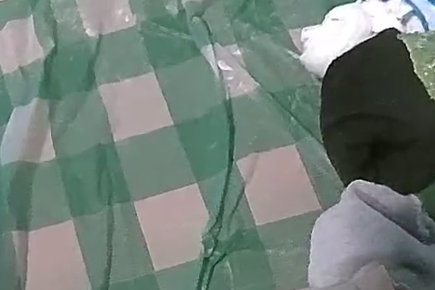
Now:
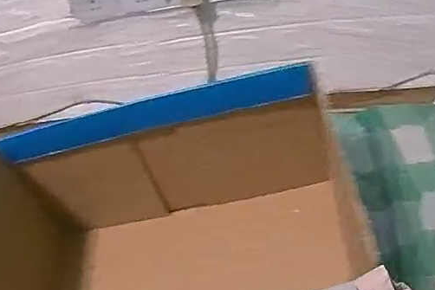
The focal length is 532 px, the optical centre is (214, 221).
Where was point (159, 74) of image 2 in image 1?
out of view
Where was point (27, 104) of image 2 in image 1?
out of view
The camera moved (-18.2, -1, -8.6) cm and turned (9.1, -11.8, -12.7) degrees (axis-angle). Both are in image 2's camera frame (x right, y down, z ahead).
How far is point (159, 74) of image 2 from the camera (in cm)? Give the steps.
Match in image 1: out of view, so can't triangulate
Estimated depth: about 95.0 cm
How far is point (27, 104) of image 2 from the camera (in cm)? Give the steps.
Match in image 1: out of view, so can't triangulate
Estimated depth: about 102.7 cm
